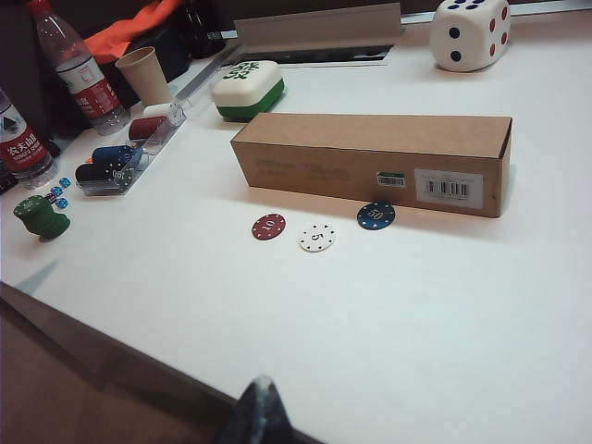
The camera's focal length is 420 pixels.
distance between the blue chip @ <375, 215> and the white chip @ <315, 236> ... 2.5 inches.
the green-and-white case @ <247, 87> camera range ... 24.3 inches.
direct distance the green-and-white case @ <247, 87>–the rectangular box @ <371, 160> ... 11.4 inches.
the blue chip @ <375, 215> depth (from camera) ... 16.9 inches.
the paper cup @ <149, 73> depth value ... 29.5 inches.
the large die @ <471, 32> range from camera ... 21.4 inches.
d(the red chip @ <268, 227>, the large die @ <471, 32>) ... 14.3 inches.
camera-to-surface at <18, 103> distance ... 28.5 inches.
